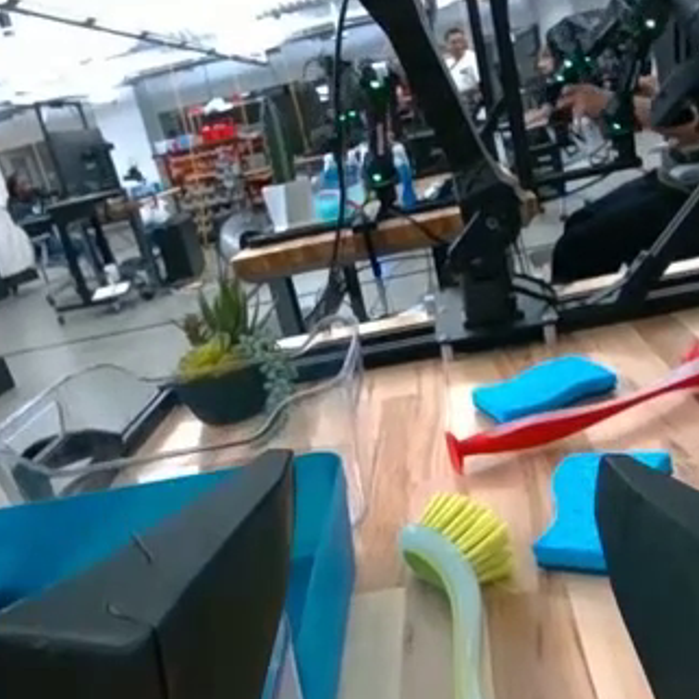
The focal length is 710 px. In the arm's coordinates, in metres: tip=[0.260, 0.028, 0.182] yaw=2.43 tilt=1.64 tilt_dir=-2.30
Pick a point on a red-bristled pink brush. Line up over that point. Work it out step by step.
Red-bristled pink brush: pixel (532, 430)
Where the gripper would land: below the image
Offset right in the image ~ 0.058 m
Offset up in the image ~ 0.396 m
Image right, in the arm's axes = (cos(yaw), sin(yaw)) = (cos(2.43), sin(2.43)) = (-0.757, 0.653)
Image up, in the arm's axes = (-sin(yaw), cos(yaw)) = (-0.653, -0.757)
Move = offset right * image right + offset up * image up = 0.058 * (-0.757, 0.653) + 0.396 * (-0.653, -0.757) = (-0.302, -0.262) m
Goal = tip + move = (0.260, 0.028) + (-0.302, -0.262) = (-0.042, -0.234) m
Distance to move = sqrt((-0.302)**2 + (-0.262)**2) = 0.400 m
Lined up before moving (within 0.02 m)? 0.400 >= 0.02, so no
